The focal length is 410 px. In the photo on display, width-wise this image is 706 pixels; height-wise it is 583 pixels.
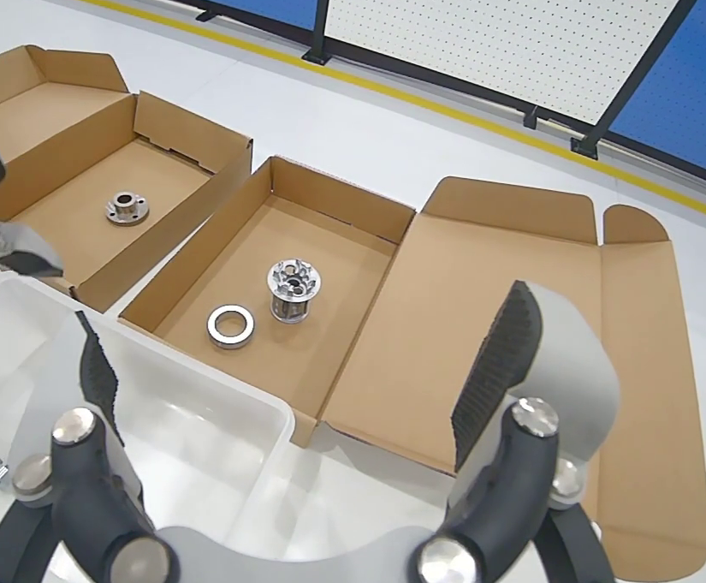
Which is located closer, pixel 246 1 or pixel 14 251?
pixel 14 251

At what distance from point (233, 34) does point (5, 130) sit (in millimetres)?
1637

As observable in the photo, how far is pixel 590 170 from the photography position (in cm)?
164.1

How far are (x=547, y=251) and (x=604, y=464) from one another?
0.723ft

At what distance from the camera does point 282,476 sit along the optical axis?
0.378m

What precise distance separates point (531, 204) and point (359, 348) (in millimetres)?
249

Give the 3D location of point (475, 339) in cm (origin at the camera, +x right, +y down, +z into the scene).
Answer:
(10.8, 5.0, 39.2)

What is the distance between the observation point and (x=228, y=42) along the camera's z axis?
5.843 ft

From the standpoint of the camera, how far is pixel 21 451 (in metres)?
0.073

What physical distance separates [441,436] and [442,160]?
1306mm

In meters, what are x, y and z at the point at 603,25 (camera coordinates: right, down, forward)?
(0.882, -0.922, 1.447)

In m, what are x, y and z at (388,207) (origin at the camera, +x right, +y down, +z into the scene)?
(0.042, -0.096, 0.530)

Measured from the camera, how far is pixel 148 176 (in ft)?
1.842

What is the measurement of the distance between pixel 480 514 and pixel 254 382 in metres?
0.372

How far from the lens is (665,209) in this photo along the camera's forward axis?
1622 millimetres

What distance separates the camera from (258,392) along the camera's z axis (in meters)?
0.325

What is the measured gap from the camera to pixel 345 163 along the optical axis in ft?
4.478

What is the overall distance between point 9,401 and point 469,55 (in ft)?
6.067

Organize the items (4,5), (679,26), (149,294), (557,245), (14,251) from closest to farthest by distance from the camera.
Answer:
(14,251) → (149,294) → (557,245) → (679,26) → (4,5)

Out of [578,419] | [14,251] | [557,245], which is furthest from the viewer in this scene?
[557,245]

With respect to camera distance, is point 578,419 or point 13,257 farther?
point 13,257

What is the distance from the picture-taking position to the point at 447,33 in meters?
1.632

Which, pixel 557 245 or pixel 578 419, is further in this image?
pixel 557 245
